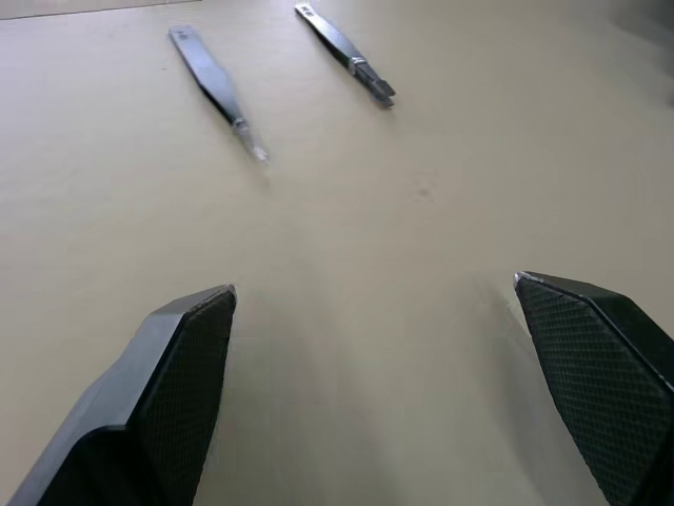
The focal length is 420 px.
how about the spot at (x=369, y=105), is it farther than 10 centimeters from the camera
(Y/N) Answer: Y
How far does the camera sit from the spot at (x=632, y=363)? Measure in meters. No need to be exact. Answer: 0.06 meters
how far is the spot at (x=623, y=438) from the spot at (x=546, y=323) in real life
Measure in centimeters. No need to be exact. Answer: 3 centimeters
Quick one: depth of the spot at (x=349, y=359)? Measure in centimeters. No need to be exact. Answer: 11 centimeters
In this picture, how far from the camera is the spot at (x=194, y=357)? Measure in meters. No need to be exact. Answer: 0.07 meters
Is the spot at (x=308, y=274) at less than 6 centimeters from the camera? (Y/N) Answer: N
